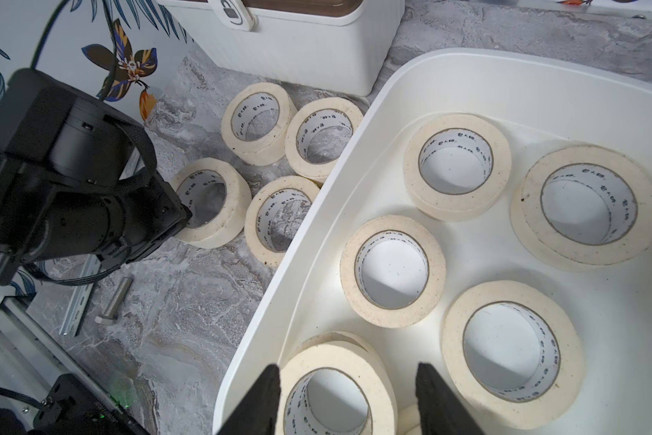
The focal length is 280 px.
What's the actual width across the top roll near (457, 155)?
11.8 cm

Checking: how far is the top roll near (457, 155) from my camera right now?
36.3 cm

